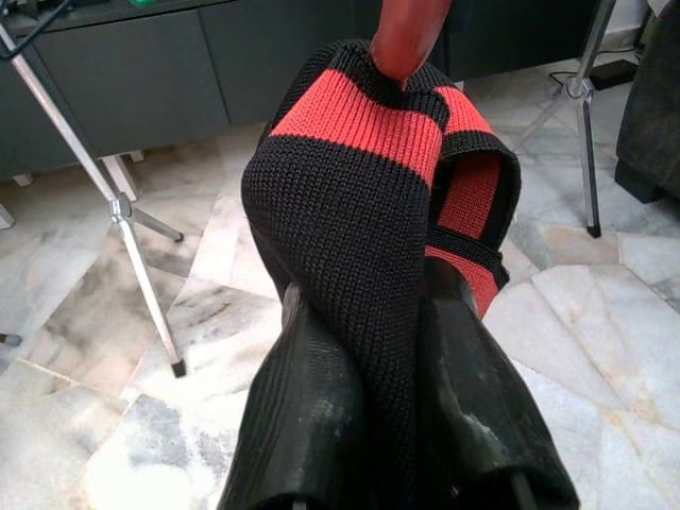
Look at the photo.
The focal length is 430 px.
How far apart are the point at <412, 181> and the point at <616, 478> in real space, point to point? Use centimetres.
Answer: 87.0 centimetres
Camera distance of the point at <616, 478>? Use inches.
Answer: 28.0 inches
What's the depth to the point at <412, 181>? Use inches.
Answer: 2.8 inches
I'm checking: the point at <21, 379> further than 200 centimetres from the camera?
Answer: nope
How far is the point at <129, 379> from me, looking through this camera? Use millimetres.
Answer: 898 millimetres
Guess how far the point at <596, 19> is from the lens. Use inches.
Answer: 34.7 inches
